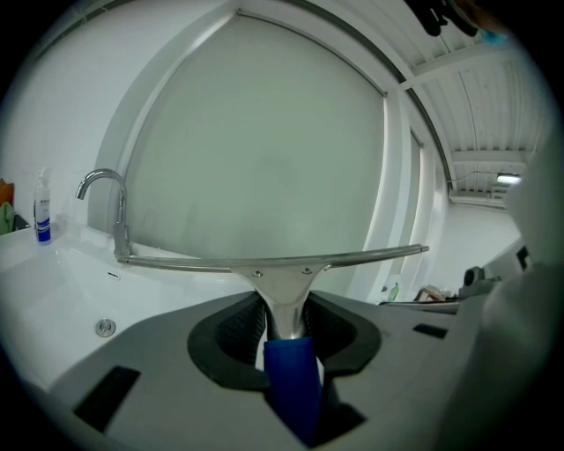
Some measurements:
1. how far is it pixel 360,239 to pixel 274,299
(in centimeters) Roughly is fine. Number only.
107
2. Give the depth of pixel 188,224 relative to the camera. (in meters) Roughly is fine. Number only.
0.54
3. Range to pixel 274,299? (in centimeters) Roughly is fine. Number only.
8
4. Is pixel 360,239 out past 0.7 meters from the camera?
yes
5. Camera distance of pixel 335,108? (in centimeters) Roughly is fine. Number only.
71
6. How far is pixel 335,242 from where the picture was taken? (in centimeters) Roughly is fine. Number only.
86
